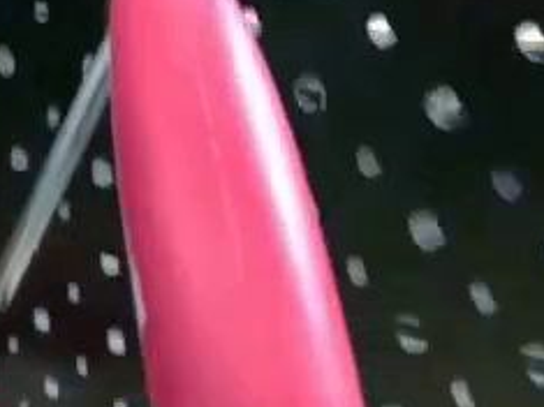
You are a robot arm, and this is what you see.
<question>Quick one: the spot at pixel (x=315, y=84) or the spot at pixel (x=258, y=193), which is farther out from the camera?</question>
<answer>The spot at pixel (x=315, y=84).</answer>
<question>the depth at the spot at pixel (x=397, y=195) (inches)?</question>
<answer>6.1 inches.</answer>
<question>Please tell me the depth of the spot at pixel (x=528, y=213) as seen from the camera. Answer in inches.</question>
<answer>5.9 inches.</answer>
<question>Camera-to-spot at pixel (x=417, y=262) range (inches)?</question>
<answer>6.3 inches.</answer>
<question>How distant is the spot at pixel (x=528, y=213) from the spot at pixel (x=315, y=84) (inches)?</question>
<answer>1.8 inches.</answer>
<question>Check whether the distance from the camera to the spot at pixel (x=91, y=54) is below 3.5 inches.</question>
<answer>No.</answer>
<question>What's the distance to the spot at pixel (x=494, y=95) from the camera position (inches)?</question>
<answer>5.6 inches.</answer>
<question>What is the direct line distance between the spot at pixel (x=91, y=54) and the spot at pixel (x=258, y=193) (inches)?</question>
<answer>4.5 inches.</answer>
